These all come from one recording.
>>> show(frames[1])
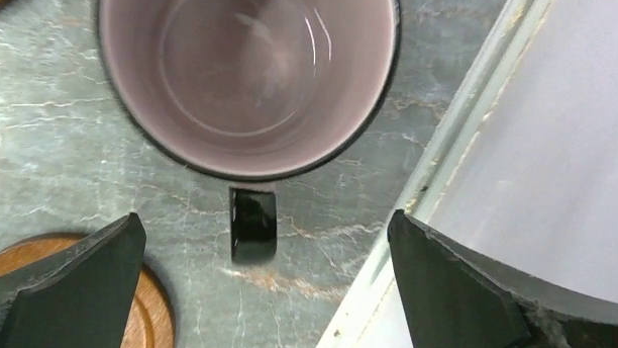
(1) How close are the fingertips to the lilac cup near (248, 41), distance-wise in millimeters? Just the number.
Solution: 100
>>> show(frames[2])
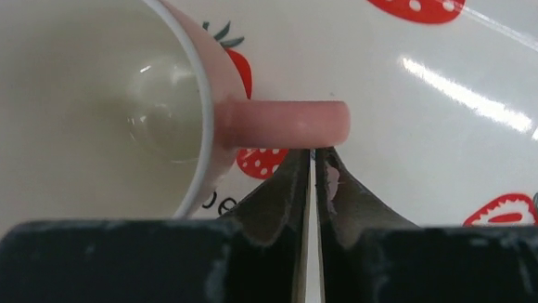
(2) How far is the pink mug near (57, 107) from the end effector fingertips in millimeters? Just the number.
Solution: 94
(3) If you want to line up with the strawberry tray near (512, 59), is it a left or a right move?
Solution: right
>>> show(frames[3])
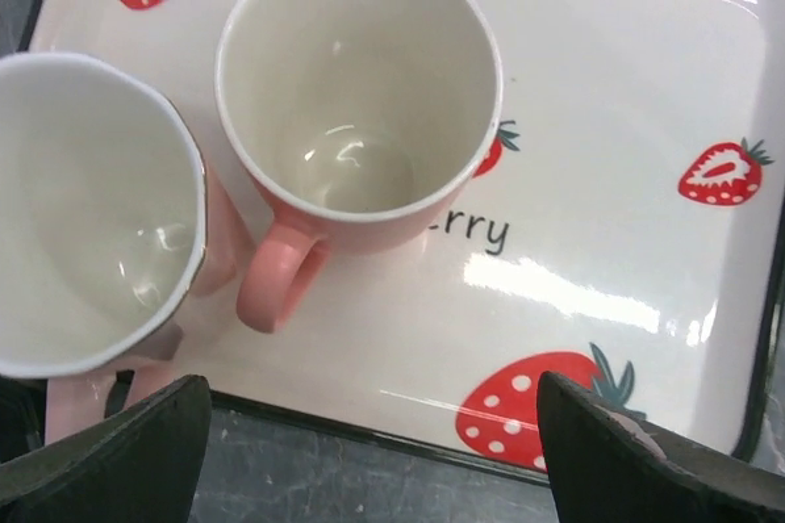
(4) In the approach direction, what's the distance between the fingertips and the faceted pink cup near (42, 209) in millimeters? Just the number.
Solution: 69
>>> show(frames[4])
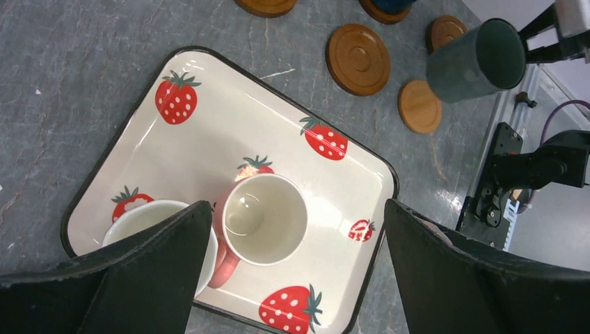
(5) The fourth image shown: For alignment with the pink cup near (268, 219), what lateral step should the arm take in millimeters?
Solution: left: 34
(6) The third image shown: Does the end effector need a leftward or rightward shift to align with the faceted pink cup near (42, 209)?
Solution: left
